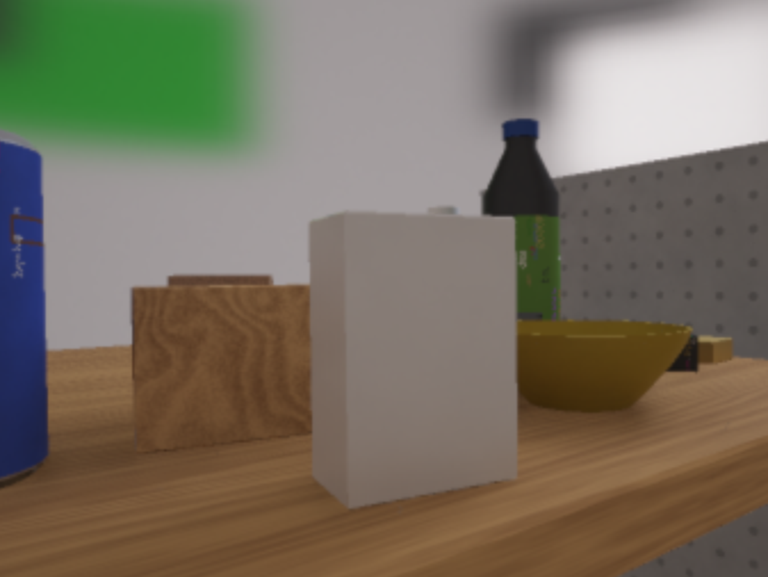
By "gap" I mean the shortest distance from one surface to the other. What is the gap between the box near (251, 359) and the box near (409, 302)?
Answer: 62 millimeters.
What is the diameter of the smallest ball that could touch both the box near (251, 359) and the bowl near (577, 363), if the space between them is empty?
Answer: 75 millimeters.
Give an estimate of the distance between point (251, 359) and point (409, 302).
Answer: 105 millimeters.
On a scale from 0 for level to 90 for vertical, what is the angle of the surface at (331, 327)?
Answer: 90 degrees.
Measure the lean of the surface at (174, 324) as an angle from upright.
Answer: 0 degrees.
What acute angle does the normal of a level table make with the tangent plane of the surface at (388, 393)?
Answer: 0 degrees.
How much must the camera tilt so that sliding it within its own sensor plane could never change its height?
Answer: 89 degrees.
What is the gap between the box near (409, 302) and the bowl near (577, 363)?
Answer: 69 millimeters.
